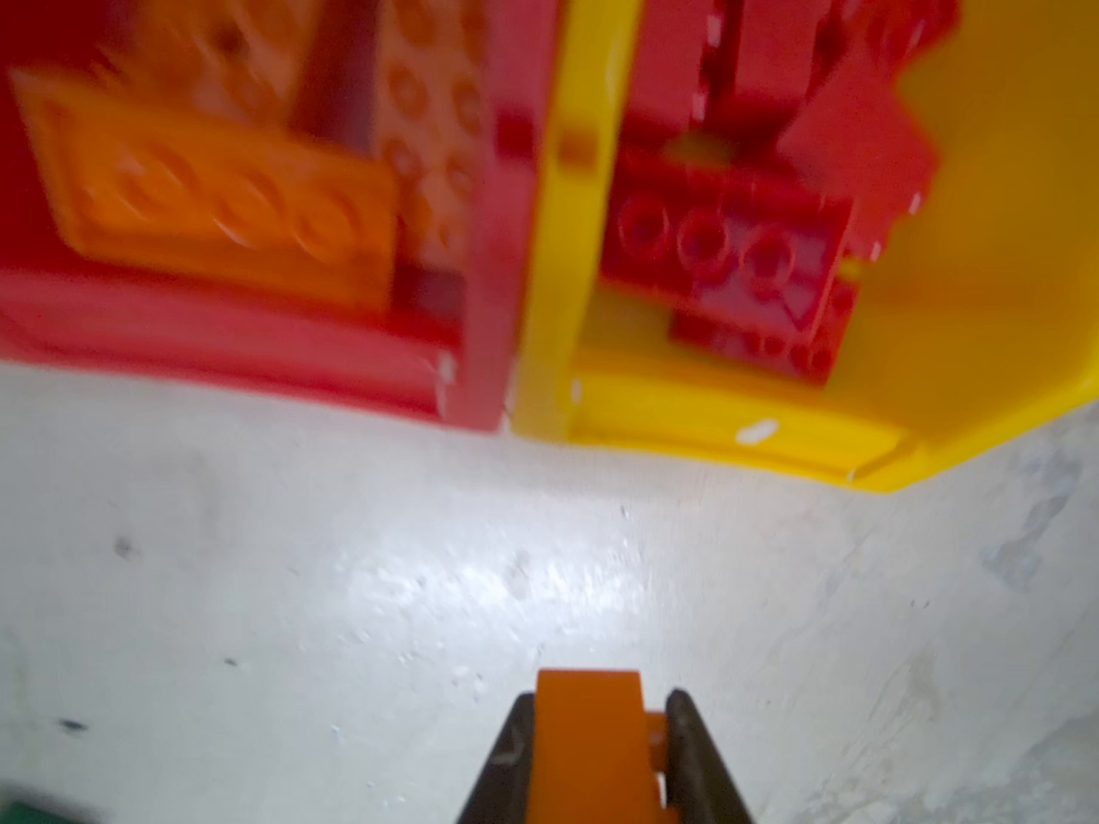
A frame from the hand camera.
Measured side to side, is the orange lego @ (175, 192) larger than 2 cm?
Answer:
yes
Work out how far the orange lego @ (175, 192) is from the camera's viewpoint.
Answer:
roughly 10.6 cm
